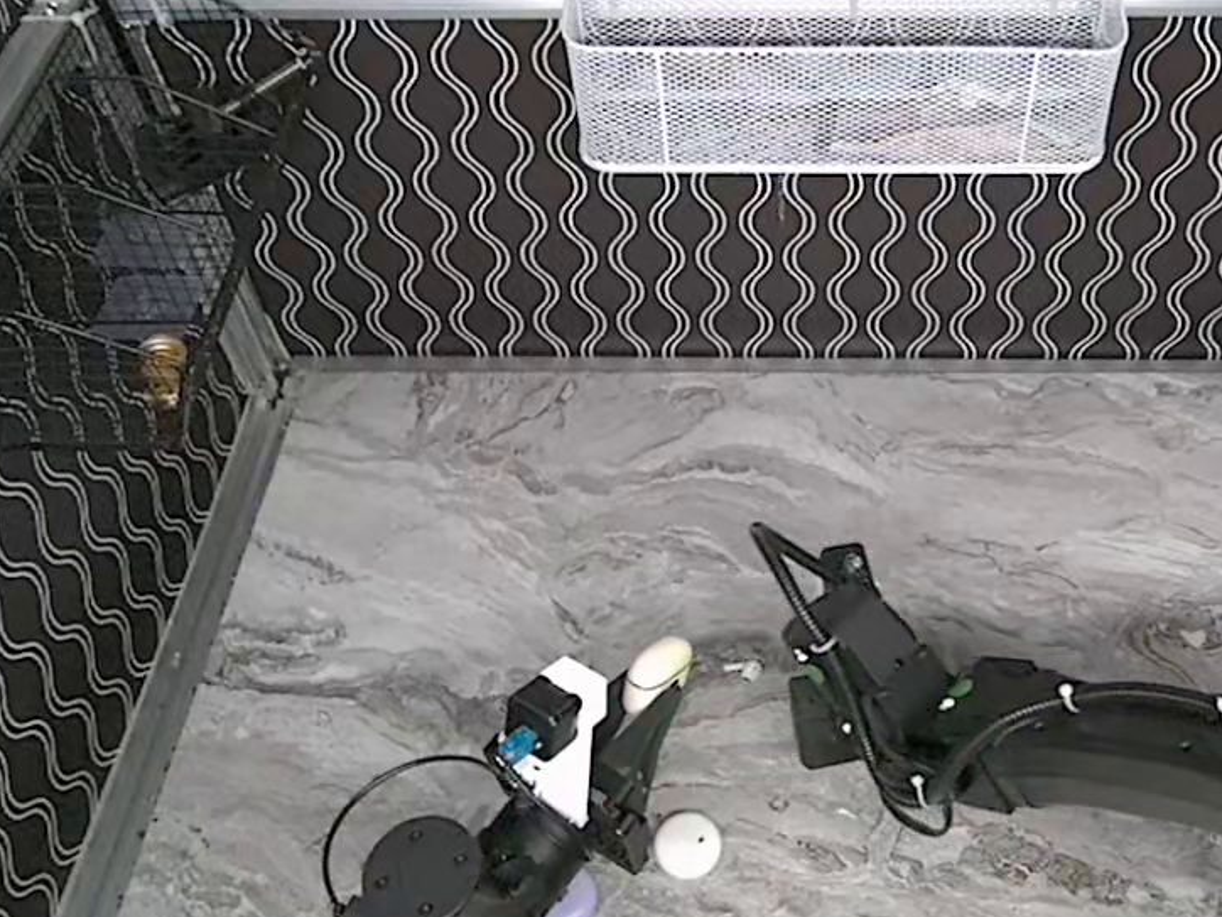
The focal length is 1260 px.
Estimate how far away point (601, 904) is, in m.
0.894
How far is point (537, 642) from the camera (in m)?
1.036
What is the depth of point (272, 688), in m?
1.005
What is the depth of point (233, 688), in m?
1.008
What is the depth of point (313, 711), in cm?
99.7
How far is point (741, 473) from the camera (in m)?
1.146
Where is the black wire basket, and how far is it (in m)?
(100, 238), 0.924 m
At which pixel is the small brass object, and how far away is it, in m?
(162, 352), 0.838 m
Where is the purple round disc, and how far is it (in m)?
(576, 911), 0.878 m
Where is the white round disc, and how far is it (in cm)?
(689, 846), 90.4 cm
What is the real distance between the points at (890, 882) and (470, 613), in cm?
41.3
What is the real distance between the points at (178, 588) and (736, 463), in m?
0.508
